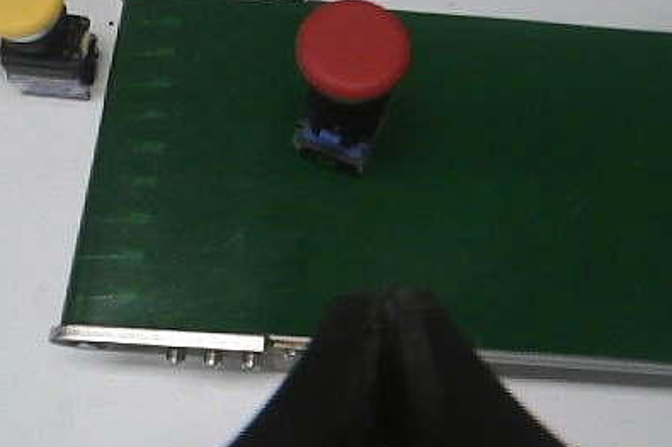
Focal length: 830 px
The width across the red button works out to 39 mm.
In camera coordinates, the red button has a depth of 288 mm.
